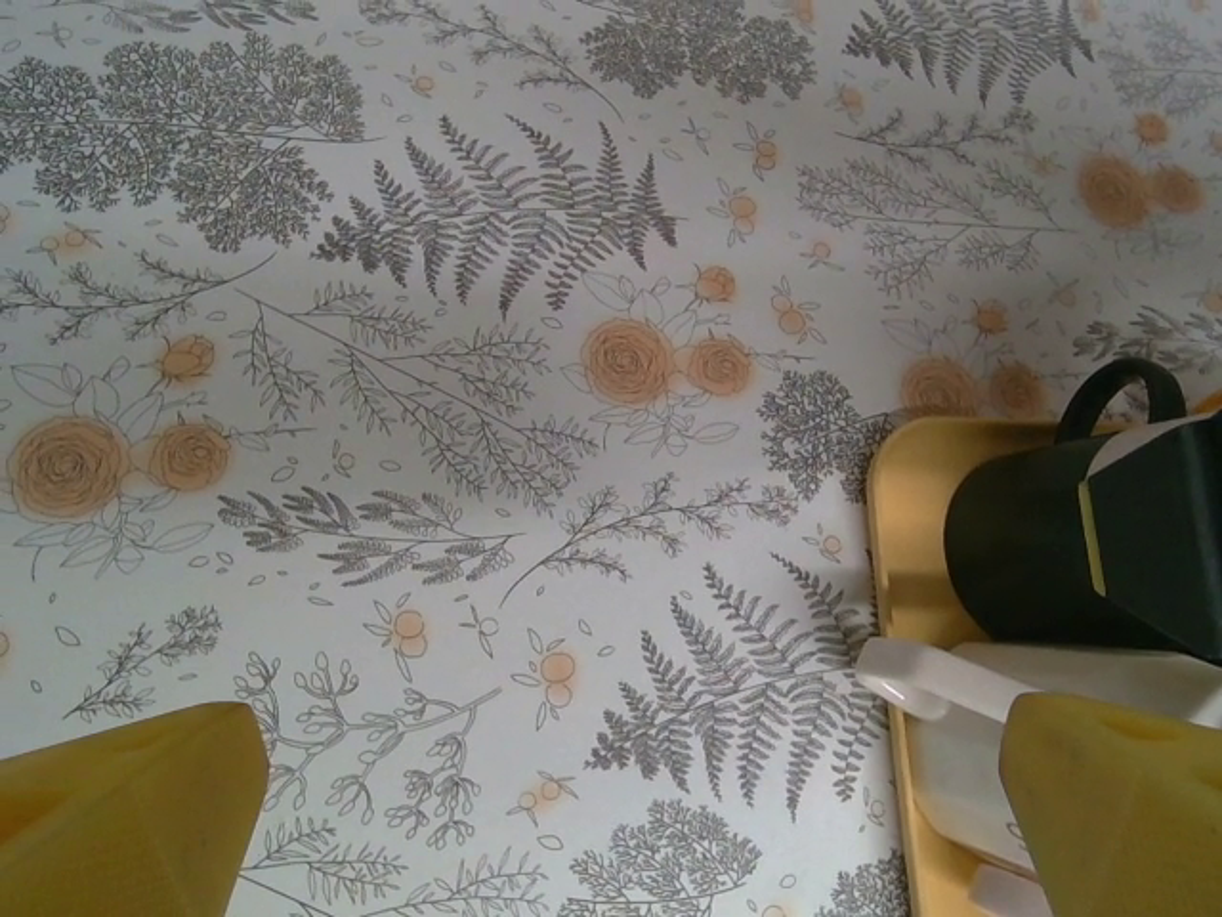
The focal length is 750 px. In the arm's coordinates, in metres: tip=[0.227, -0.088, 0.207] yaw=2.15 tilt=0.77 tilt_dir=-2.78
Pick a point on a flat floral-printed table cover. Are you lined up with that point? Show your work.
Flat floral-printed table cover: at (478, 383)
Spot straight below the gripper: (523, 703)
Gap right in the picture ≈ -0.021 m
Gap up in the picture ≈ 0.125 m
Picture right, in the arm's axes = (cos(yaw), sin(yaw)) = (cos(2.15), sin(2.15)) = (-0.547, 0.837)
Picture up, in the arm's axes = (-sin(yaw), cos(yaw)) = (-0.837, -0.547)
Move = gap right × picture right + gap up × picture up = -0.021 × (-0.547, 0.837) + 0.125 × (-0.837, -0.547) = (-0.093, -0.086) m
Goal = tip + move = (0.227, -0.088) + (-0.093, -0.086) = (0.134, -0.174) m
Length of the move = √((-0.093)² + (-0.086)²) = 0.127 m
Lined up (within 0.02 m)? 0.127 ≥ 0.02, so no
